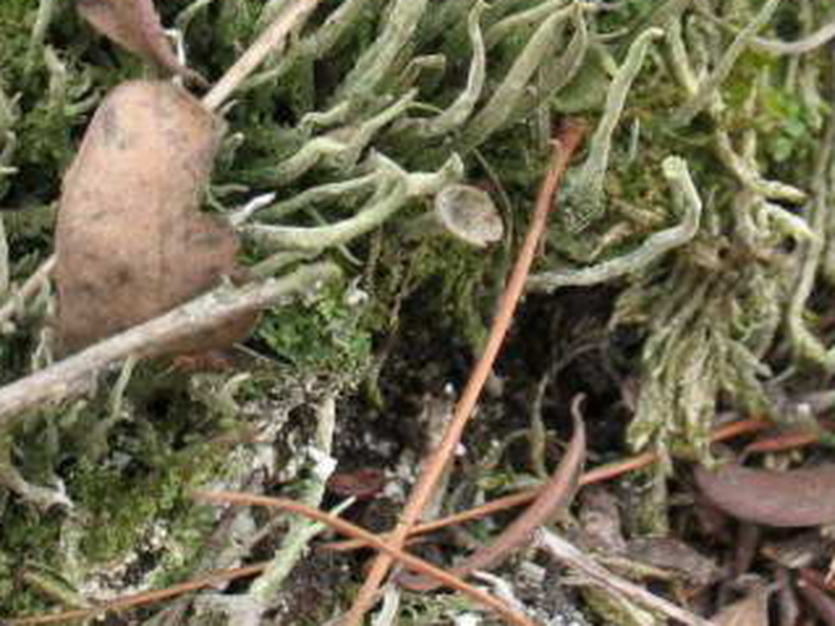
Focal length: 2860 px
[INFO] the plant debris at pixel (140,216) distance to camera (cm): 19.7
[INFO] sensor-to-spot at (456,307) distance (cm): 22.2
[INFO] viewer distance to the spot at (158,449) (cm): 20.9
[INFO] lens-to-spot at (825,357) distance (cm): 22.5
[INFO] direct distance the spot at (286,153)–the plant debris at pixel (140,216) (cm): 1.7
